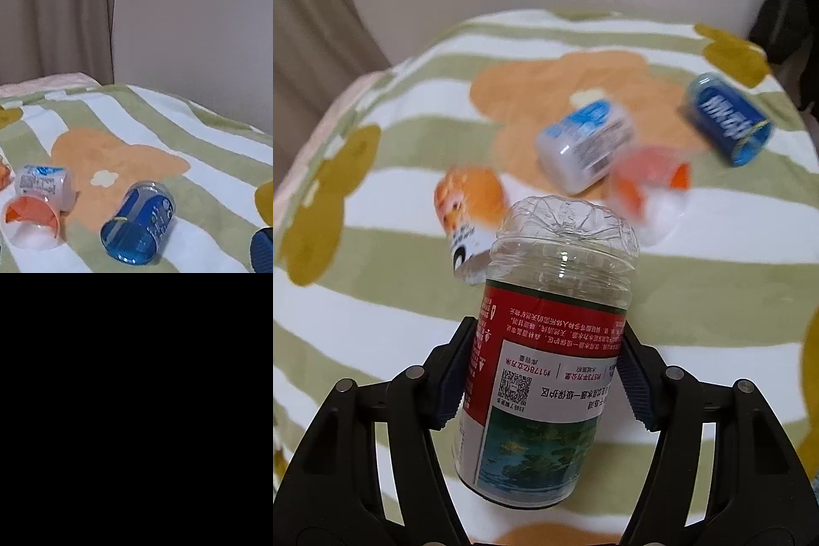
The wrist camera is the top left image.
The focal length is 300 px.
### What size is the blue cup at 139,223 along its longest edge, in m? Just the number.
0.10

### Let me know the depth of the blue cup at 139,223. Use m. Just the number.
0.30

